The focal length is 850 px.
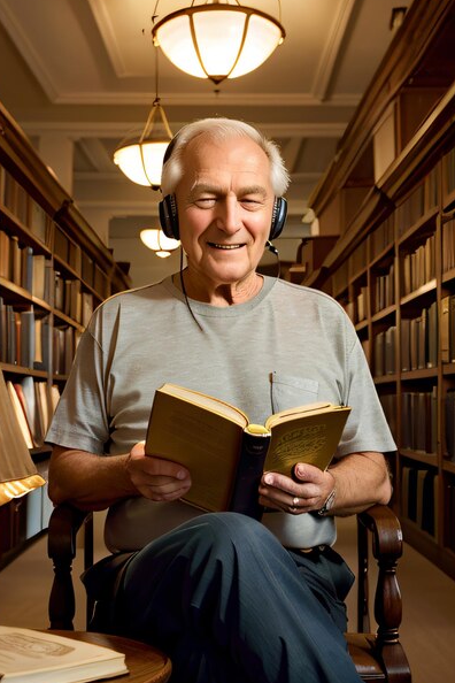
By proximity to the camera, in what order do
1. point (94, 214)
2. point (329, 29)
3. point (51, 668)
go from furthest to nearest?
point (94, 214) → point (329, 29) → point (51, 668)

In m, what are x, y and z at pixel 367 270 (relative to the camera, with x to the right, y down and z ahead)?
(1.04, -0.53, 6.33)

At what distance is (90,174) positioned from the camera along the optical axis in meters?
10.7

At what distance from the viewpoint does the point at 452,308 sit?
13.0 ft

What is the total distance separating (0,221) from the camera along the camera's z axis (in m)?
4.53

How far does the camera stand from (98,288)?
8859 mm

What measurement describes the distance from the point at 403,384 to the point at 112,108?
3.81 meters

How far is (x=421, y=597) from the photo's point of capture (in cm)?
363

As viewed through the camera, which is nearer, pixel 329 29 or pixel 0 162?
pixel 0 162

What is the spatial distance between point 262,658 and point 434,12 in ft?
13.1

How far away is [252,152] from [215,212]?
149 millimetres

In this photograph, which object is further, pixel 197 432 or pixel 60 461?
pixel 60 461

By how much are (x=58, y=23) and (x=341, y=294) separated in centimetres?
352

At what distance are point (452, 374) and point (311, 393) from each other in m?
2.62

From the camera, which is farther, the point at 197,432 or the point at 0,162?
the point at 0,162

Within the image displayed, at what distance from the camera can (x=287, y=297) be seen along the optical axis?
1.85 metres

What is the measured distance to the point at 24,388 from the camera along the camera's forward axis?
4.91 meters

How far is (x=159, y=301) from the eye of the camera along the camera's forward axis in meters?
1.82

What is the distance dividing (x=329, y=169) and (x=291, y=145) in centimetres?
130

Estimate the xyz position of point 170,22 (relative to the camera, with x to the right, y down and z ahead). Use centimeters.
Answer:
(-27, -151, 402)

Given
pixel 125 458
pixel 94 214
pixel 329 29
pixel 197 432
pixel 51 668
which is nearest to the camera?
pixel 51 668

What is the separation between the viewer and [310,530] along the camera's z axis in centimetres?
163

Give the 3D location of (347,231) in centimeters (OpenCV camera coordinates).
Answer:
(96, -88, 681)
